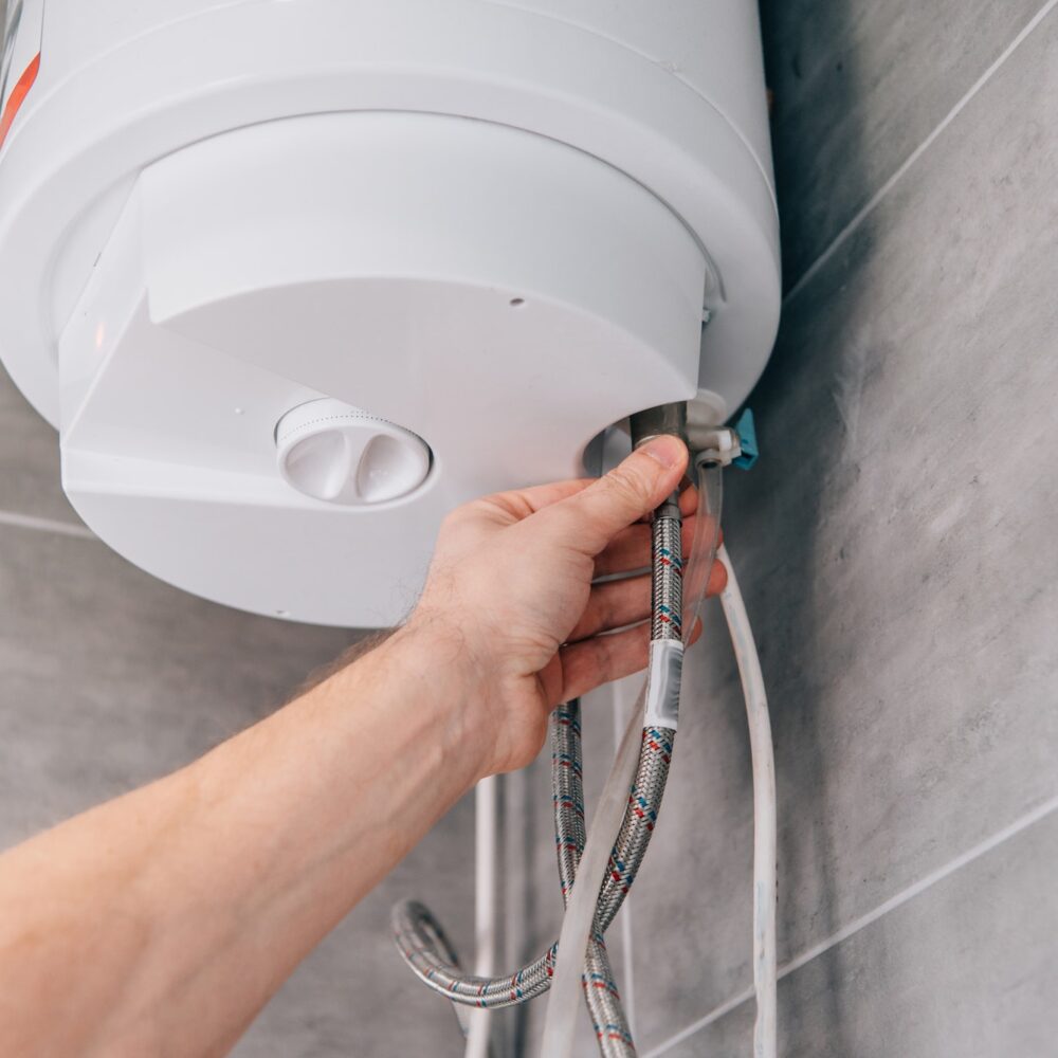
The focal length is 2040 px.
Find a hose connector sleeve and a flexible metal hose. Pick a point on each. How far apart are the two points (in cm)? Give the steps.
Hose connector sleeve: at (663, 683), depth: about 99.9 cm
Flexible metal hose: at (570, 849), depth: about 103.8 cm
Offset across the image: about 9.8 cm
Depth offset = 103.8 - 99.9 = 3.9 cm
Straight-line distance = sqrt(offset across the image^2 + depth offset^2) = sqrt(9.8^2 + 3.9^2) = 10.5 cm
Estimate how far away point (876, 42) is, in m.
1.141
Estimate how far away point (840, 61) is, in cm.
117.3
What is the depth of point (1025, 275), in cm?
97.6
